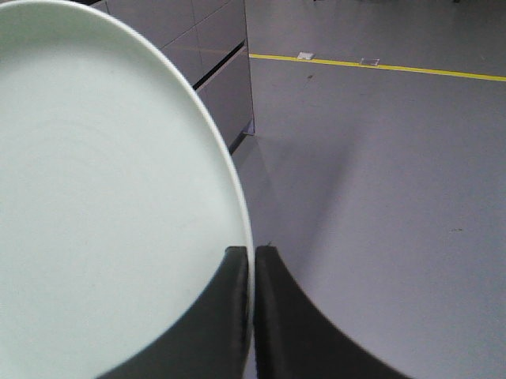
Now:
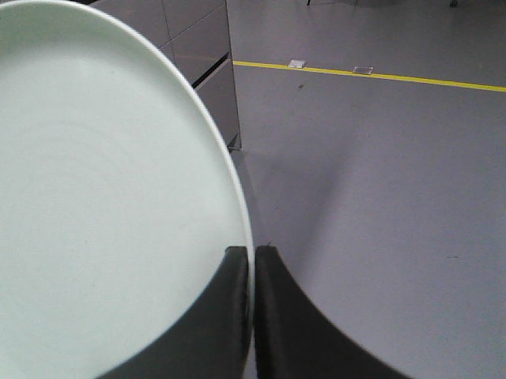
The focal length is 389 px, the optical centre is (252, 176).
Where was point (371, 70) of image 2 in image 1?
[378, 62]
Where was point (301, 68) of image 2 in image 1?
[309, 60]
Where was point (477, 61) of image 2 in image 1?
[479, 53]
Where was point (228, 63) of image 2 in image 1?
[244, 51]
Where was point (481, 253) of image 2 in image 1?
[482, 226]
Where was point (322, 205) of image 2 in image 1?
[332, 185]
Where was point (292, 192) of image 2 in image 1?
[304, 173]
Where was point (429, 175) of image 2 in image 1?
[434, 157]
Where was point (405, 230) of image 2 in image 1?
[411, 207]
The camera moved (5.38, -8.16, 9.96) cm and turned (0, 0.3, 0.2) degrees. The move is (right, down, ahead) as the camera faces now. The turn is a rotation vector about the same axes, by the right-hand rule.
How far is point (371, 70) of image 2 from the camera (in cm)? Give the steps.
Match in image 1: (378, 62)
Lens distortion: small
Without the rotation = (378, 62) rotated by (0, -0.3, -0.2) degrees = (375, 62)
Disparity in y = 62 − 70 = -8 px, too small to triangulate
Depth by eye ≈ 247.6 cm
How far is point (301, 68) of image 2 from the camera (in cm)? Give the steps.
Match in image 1: (309, 60)
Lens distortion: small
Without the rotation = (309, 60) rotated by (0, -0.3, -0.2) degrees = (307, 60)
Disparity in y = 60 − 68 = -8 px, too small to triangulate
Depth by eye ≈ 260.0 cm
